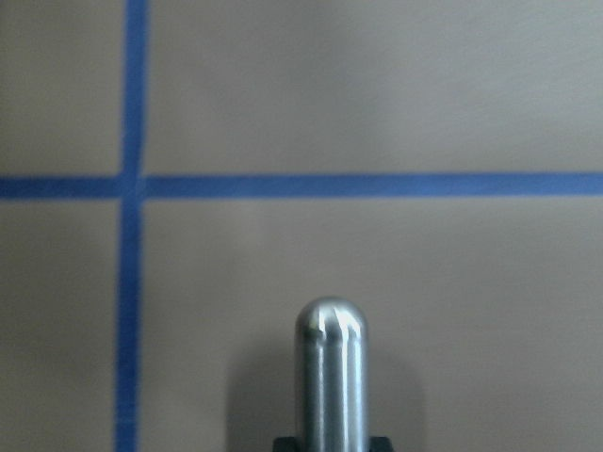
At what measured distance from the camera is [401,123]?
0.177m

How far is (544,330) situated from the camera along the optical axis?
0.175m

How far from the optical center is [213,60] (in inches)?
6.98

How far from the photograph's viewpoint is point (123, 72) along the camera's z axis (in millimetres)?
177

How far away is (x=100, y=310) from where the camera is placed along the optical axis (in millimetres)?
175

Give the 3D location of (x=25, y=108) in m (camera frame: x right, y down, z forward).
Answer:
(-0.112, -0.048, 0.176)

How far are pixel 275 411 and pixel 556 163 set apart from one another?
0.492 feet

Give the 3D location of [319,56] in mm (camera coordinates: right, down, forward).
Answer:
(7, -70, 177)

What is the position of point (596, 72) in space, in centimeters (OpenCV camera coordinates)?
(12.0, -6.4, 17.8)

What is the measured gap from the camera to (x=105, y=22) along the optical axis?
0.582 feet

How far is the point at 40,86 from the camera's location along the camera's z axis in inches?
6.96

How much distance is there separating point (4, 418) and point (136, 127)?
128 mm

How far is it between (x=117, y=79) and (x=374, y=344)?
14.8 centimetres

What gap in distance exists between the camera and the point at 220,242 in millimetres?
175

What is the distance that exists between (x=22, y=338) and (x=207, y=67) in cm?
13.2

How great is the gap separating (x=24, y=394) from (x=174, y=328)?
0.214ft

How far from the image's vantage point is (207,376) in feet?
0.569

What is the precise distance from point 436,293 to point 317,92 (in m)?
0.094
